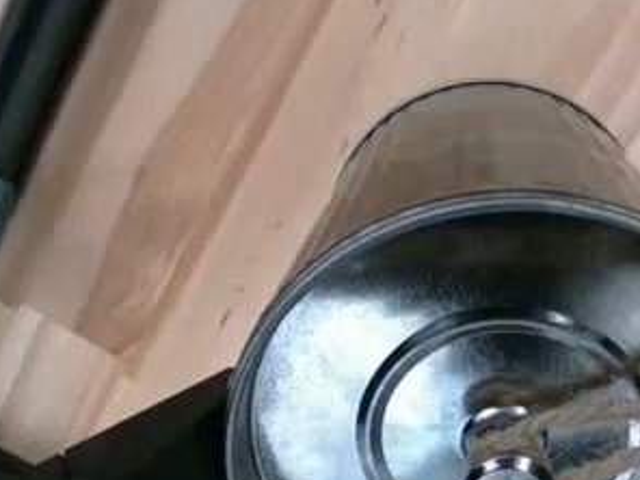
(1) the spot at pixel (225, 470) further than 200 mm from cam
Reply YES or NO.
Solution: NO
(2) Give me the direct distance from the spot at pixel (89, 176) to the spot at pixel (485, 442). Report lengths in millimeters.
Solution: 225
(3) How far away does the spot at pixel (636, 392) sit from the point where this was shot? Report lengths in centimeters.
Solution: 8.1
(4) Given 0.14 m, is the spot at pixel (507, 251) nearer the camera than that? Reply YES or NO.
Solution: YES
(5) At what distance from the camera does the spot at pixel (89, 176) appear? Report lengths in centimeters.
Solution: 27.6
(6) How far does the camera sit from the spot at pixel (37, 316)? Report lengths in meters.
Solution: 0.291
